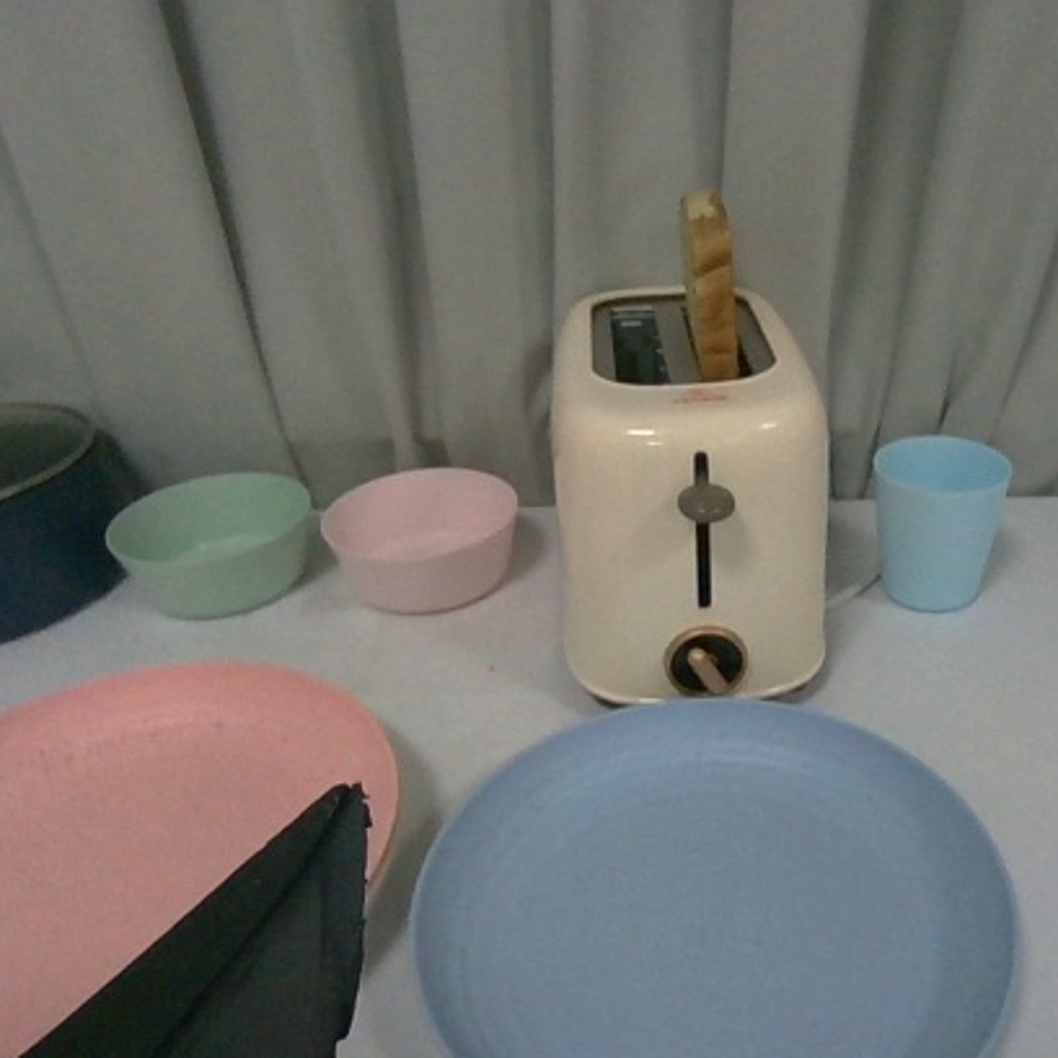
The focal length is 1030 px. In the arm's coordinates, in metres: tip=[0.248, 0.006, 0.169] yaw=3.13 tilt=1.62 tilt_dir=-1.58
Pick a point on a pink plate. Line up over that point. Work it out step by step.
Pink plate: at (42, 847)
Where the gripper would land: below the picture
Gap right in the picture ≈ -0.284 m
Gap up in the picture ≈ 0.254 m
Picture right, in the arm's axes = (cos(yaw), sin(yaw)) = (cos(3.13), sin(3.13)) = (-1.000, 0.012)
Picture up, in the arm's axes = (-sin(yaw), cos(yaw)) = (-0.012, -1.000)
Move = gap right · picture right + gap up · picture up = -0.284 · (-1.000, 0.012) + 0.254 · (-0.012, -1.000) = (0.281, -0.257) m
Goal = tip + move = (0.248, 0.006) + (0.281, -0.257) = (0.529, -0.251) m
Length of the move = √(0.281² + (-0.257)²) = 0.381 m
Lined up before moving (within 0.02 m)? 0.381 ≥ 0.02, so no
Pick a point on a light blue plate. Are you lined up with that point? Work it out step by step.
Light blue plate: at (715, 924)
Where the gripper would land: below the picture
Gap right in the picture ≈ 0.005 m
Gap up in the picture ≈ 0.209 m
Picture right, in the arm's axes = (cos(yaw), sin(yaw)) = (cos(3.13), sin(3.13)) = (-1.000, 0.012)
Picture up, in the arm's axes = (-sin(yaw), cos(yaw)) = (-0.012, -1.000)
Move = gap right · picture right + gap up · picture up = 0.005 · (-1.000, 0.012) + 0.209 · (-0.012, -1.000) = (-0.008, -0.209) m
Goal = tip + move = (0.248, 0.006) + (-0.008, -0.209) = (0.240, -0.203) m
Length of the move = √((-0.008)² + (-0.209)²) = 0.209 m
Lined up (within 0.02 m)? 0.209 ≥ 0.02, so no
